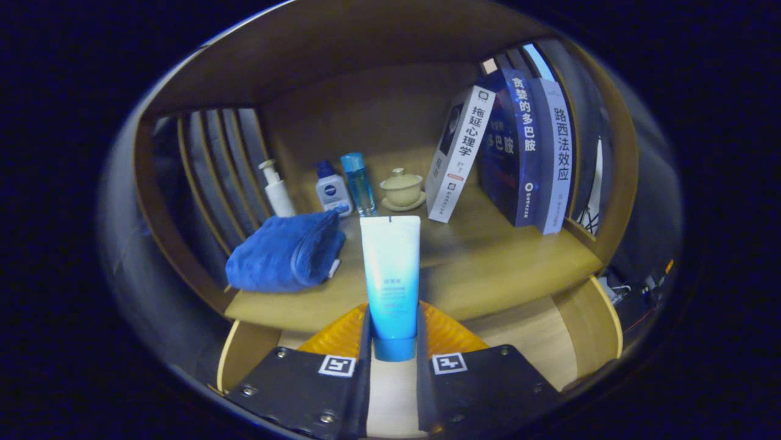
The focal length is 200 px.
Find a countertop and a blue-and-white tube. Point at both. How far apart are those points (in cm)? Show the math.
Countertop: at (512, 269), depth: about 19.2 cm
Blue-and-white tube: at (392, 281), depth: about 12.1 cm
Offset across the image: about 13.5 cm
Depth offset = 19.2 - 12.1 = 7.1 cm
Straight-line distance = sqrt(offset across the image^2 + depth offset^2) = sqrt(13.5^2 + 7.1^2) = 15.3 cm
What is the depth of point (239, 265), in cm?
21.3
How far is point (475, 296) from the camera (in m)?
0.175
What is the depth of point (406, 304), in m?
0.121
